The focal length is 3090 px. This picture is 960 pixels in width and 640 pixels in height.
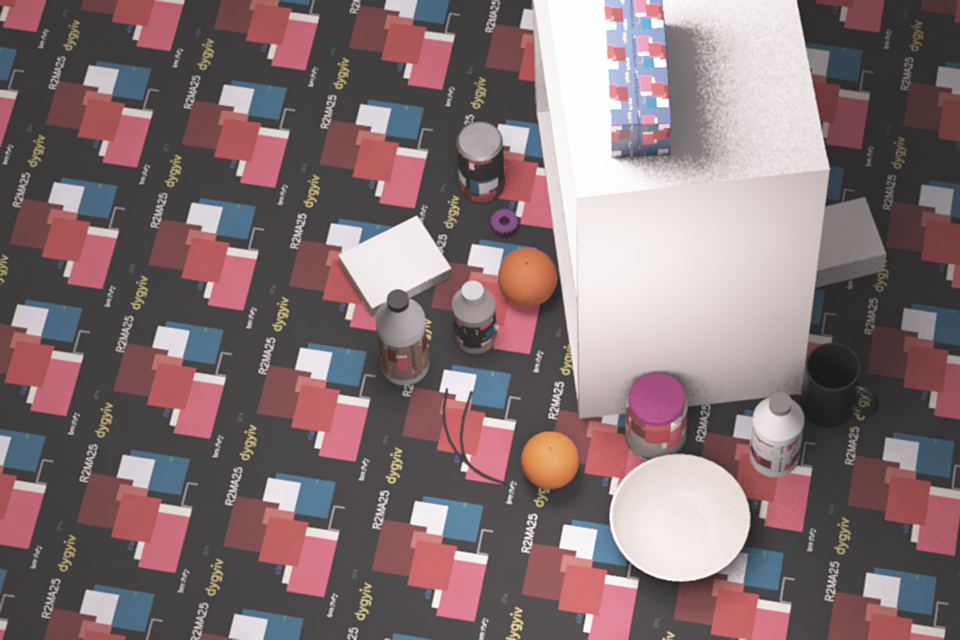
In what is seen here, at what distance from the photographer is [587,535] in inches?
165.82

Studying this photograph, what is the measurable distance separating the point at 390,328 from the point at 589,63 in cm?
54.1

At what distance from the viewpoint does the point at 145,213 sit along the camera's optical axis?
4483 mm

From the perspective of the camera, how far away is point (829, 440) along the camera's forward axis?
168.09 inches

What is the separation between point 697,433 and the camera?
14.047 ft

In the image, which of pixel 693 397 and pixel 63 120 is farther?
pixel 63 120

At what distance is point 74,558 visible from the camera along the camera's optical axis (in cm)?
422.0

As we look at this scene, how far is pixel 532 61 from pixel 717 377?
0.633 metres

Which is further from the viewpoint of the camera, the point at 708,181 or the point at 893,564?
the point at 893,564

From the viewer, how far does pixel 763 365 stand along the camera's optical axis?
13.846 ft

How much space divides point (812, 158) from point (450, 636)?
2.770 feet

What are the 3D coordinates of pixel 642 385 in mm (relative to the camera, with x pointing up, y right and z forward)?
(-89, 220, 4184)

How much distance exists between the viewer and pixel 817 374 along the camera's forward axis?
14.061 feet

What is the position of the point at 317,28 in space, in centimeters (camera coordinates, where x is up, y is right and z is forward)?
(43.7, -24.4, 463.0)

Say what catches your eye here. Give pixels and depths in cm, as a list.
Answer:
- bottle (402, 339): 421.8 cm

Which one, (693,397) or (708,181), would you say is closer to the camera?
(708,181)

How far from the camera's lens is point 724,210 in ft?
12.616

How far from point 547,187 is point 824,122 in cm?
42.0
